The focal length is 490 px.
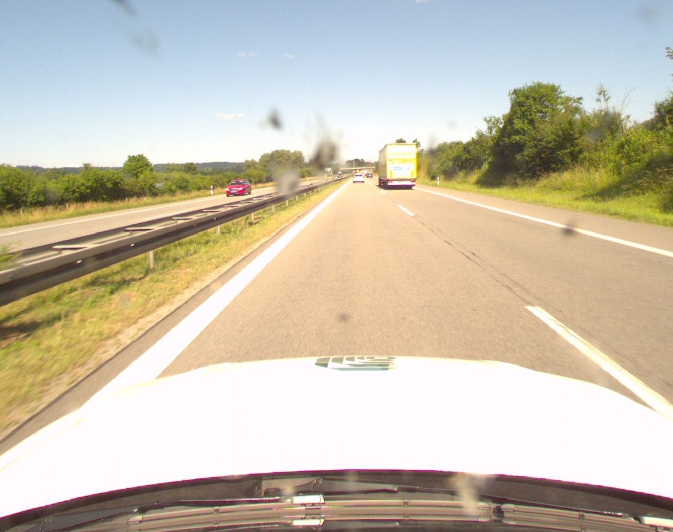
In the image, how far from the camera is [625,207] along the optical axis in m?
17.2

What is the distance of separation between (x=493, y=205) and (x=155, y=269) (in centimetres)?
1604

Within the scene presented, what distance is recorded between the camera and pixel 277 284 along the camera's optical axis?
6.92m

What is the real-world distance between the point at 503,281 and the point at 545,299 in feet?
3.16

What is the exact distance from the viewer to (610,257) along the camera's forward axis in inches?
331

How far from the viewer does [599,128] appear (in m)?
26.7

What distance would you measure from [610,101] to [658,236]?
2551cm

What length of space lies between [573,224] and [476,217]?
10.7 feet

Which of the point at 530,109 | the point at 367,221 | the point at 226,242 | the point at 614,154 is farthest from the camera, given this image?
the point at 530,109

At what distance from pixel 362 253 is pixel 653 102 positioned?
79.1 feet

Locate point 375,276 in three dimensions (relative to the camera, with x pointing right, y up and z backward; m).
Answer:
(0.58, -0.12, -7.27)

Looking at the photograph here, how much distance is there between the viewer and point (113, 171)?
163ft

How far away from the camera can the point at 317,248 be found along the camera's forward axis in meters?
10.1

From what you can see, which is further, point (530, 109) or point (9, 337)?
point (530, 109)

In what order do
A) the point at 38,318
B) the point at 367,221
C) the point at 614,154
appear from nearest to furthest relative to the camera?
the point at 38,318
the point at 367,221
the point at 614,154

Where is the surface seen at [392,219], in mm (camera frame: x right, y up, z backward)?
(1820, 1511, -15778)

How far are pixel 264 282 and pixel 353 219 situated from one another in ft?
30.5

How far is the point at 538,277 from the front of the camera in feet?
23.0

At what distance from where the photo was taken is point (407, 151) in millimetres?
40477

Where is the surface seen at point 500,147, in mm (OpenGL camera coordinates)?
(13872, 9823, -40150)

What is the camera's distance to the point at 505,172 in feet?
133

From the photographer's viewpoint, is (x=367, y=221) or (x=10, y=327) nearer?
(x=10, y=327)
